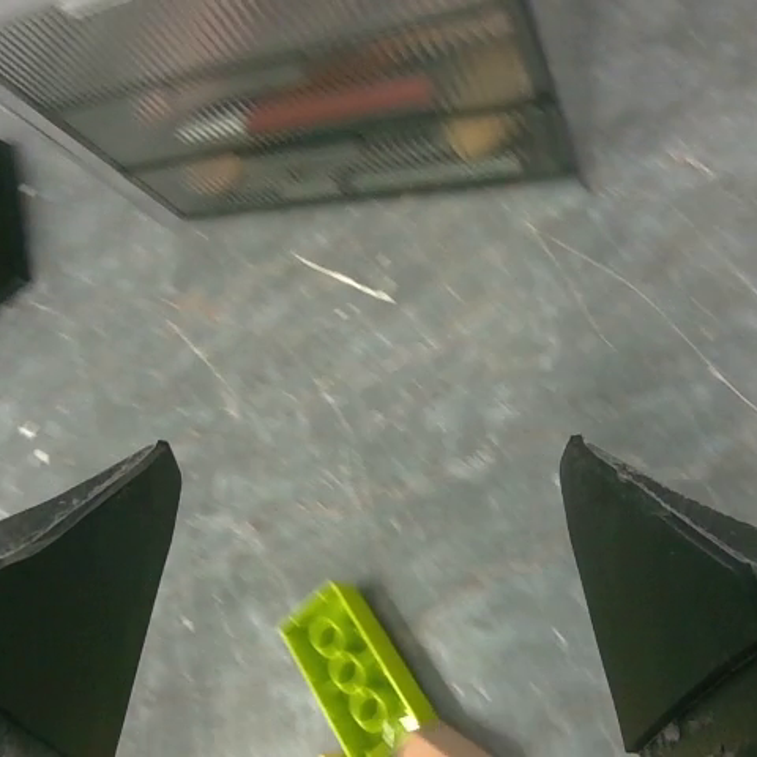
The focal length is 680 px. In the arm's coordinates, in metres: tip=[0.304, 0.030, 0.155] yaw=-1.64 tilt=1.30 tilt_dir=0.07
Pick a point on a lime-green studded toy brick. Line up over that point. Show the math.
Lime-green studded toy brick: pixel (371, 697)
Where the gripper would land: (529, 546)
Offset right in the image ≈ -0.060 m
Offset up in the image ≈ -0.055 m
Image right, in the arm's axes = (cos(yaw), sin(yaw)) = (cos(-1.64), sin(-1.64)) = (-0.069, -0.998)
Image up, in the arm's axes = (-sin(yaw), cos(yaw)) = (0.998, -0.069)
Move = offset right * image right + offset up * image up = -0.060 * (-0.069, -0.998) + (-0.055) * (0.998, -0.069) = (-0.051, 0.064) m
Goal = tip + move = (0.304, 0.030) + (-0.051, 0.064) = (0.253, 0.094) m
Length of the move = sqrt((-0.051)^2 + 0.064^2) = 0.082 m
Lined up before moving (within 0.02 m)? 0.082 >= 0.02, so no
